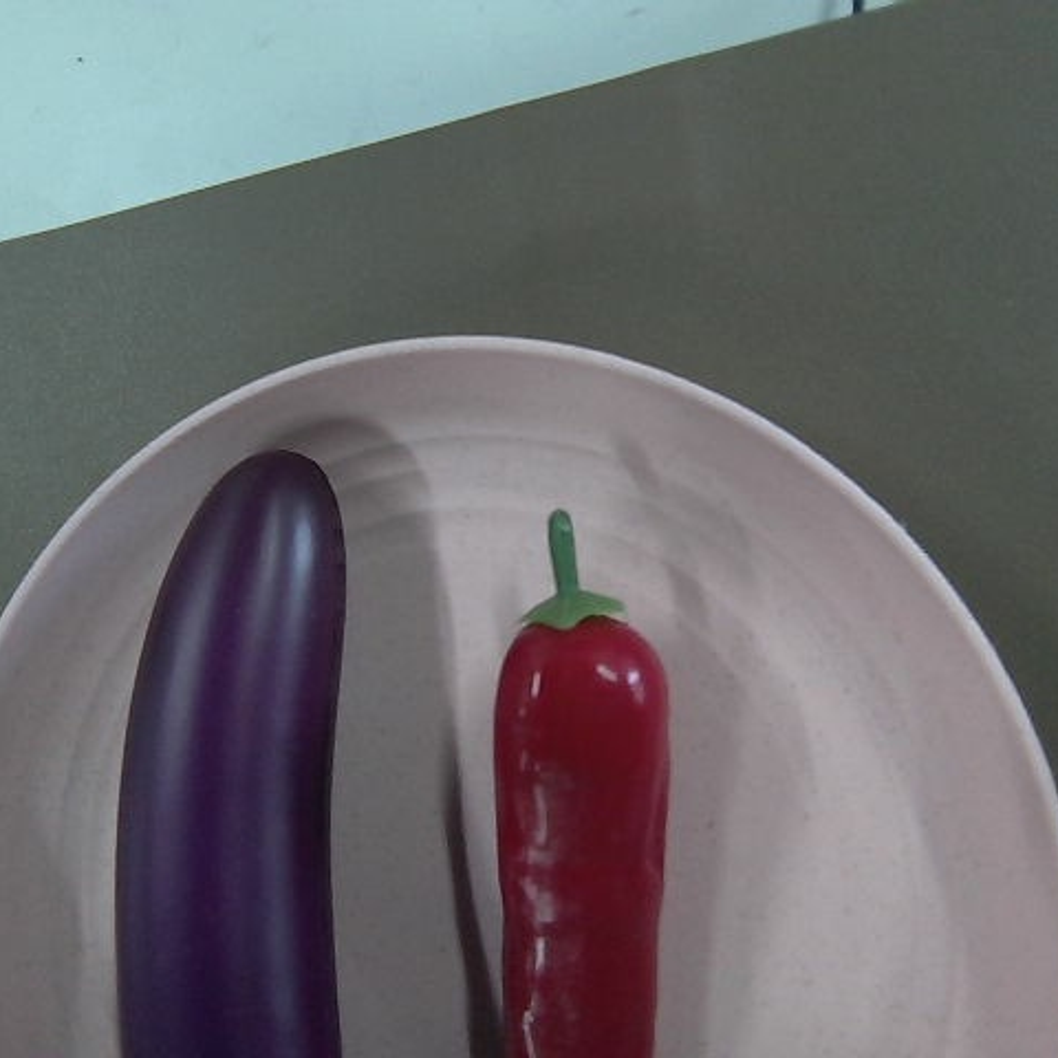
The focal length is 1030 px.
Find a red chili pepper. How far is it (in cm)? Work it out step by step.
Location: (583, 693)
Endpoints: (497, 784), (666, 784)
Apparent size = 666 - 497 = 169 px
Actual size ≈ 3.3 cm
Depth = focal length × actual size / apparent size = 1030 × 3.3 / 169 = 20.1 cm
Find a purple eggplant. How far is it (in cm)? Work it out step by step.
Location: (225, 948)
Endpoints: (124, 753), (331, 756)
Apparent size = √((331 - 124)² + (756 - 753)²) = 207 px
Actual size ≈ 4.1 cm
Depth = focal length × actual size / apparent size = 1030 × 4.1 / 207 = 20.4 cm
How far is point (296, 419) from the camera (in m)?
0.22
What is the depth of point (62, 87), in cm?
38.9
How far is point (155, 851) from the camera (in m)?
0.20
